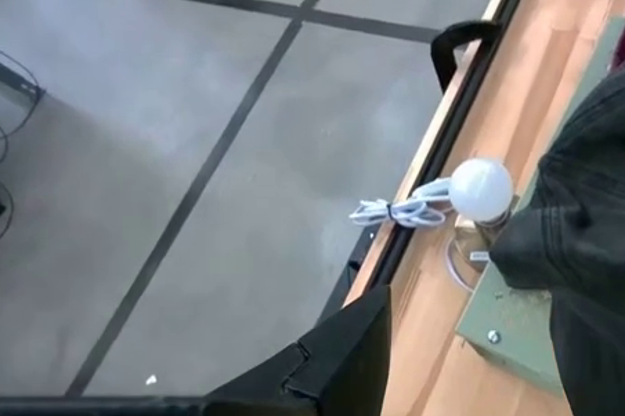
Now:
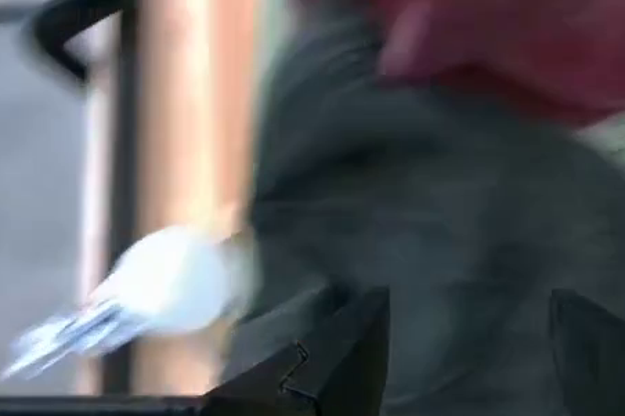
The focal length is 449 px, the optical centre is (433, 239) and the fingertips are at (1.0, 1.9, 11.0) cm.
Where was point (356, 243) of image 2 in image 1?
[604, 195]
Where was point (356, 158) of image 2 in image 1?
out of view
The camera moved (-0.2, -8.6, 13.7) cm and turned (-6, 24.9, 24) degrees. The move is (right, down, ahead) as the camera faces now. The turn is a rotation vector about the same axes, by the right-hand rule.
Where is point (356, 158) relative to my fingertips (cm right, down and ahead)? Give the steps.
In image 1: out of view, so can't triangulate
Depth ≈ 17.4 cm
Right of the camera = (x - centre x) × depth / focal length = (356 - 433) × 17.4 / 449 = -3.0 cm
Down from the camera = (y - centre y) × depth / focal length = (158 - 239) × 17.4 / 449 = -3.1 cm
From the fingertips = (right, down, depth) - fingertips = (-3.0, -3.1, 17.4) - (1.0, 1.9, 11.0) = (-4.0, -5.0, 6.4) cm
If I closed now, would that point be between the fingertips? no
